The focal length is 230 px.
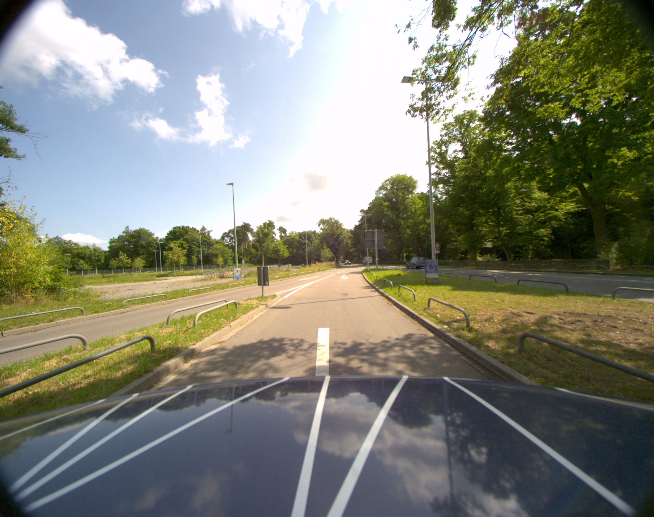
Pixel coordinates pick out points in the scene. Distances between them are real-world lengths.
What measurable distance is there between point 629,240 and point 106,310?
29.5 metres

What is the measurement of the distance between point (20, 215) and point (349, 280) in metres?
18.0

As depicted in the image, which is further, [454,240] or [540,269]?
[454,240]

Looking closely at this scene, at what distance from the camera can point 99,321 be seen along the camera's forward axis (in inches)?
312

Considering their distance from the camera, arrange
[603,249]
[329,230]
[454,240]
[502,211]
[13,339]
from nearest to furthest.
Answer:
[13,339] → [603,249] → [502,211] → [454,240] → [329,230]

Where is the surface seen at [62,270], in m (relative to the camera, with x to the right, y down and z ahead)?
(-14.68, 0.53, 12.66)

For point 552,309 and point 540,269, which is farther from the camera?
point 540,269

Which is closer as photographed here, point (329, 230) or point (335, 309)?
point (335, 309)

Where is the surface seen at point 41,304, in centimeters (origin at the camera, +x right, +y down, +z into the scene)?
(-1320, 200, 1057)

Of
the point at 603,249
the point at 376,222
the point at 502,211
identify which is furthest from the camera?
the point at 376,222

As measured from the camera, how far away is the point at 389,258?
6696 centimetres

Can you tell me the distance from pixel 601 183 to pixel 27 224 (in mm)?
32360

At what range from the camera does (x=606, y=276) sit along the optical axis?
13.8 m

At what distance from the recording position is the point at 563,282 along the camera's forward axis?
11.3 meters

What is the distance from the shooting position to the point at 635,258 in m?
16.4

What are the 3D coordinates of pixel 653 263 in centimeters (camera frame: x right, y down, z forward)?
(2089, 17, 1474)

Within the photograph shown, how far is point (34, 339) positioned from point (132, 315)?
263 centimetres

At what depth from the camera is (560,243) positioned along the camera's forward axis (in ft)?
109

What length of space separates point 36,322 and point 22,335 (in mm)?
1473

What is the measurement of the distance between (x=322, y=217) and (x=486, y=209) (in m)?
59.0

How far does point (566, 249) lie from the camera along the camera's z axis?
33.1 m

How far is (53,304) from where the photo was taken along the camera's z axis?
11.0 metres

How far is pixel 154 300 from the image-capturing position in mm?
11064
